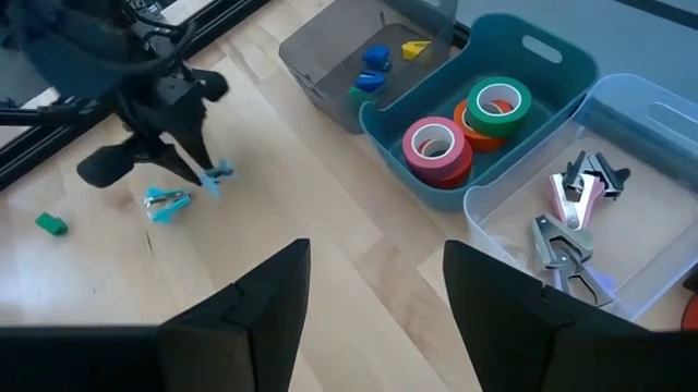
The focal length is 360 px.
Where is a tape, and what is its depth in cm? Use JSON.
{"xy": [497, 88], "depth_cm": 37.2}
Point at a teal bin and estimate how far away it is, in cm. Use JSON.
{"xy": [513, 50], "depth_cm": 39.0}
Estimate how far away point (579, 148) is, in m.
0.36
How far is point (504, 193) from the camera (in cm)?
35.9
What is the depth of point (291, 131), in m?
0.48
